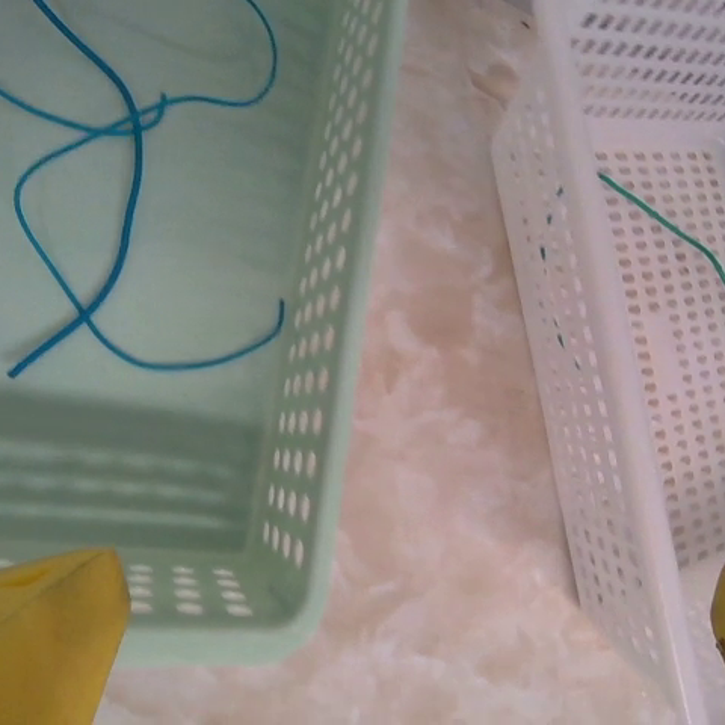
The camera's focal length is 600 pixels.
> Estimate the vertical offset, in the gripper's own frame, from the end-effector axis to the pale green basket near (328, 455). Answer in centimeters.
You'd move 3.7 cm down.
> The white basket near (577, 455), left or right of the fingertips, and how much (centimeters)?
7.4 cm to the right, approximately.
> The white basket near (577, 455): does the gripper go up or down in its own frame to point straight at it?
It's down in the gripper's frame.
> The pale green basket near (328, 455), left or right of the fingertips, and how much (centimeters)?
3.0 cm to the left, approximately.
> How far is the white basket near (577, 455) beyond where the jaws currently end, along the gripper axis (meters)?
0.163 m forward.
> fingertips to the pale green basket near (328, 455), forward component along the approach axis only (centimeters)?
9.0 cm forward.
